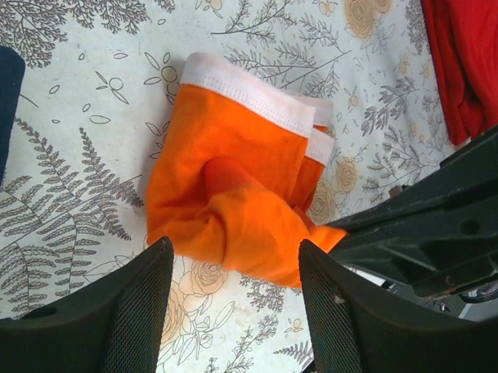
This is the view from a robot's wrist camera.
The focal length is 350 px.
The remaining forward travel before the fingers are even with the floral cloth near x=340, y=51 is 19.5 centimeters.
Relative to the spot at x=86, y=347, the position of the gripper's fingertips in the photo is higher.
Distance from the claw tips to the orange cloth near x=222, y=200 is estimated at 2.1 centimeters.
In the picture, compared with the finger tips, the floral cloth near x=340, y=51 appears higher.
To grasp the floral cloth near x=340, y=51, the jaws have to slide right.
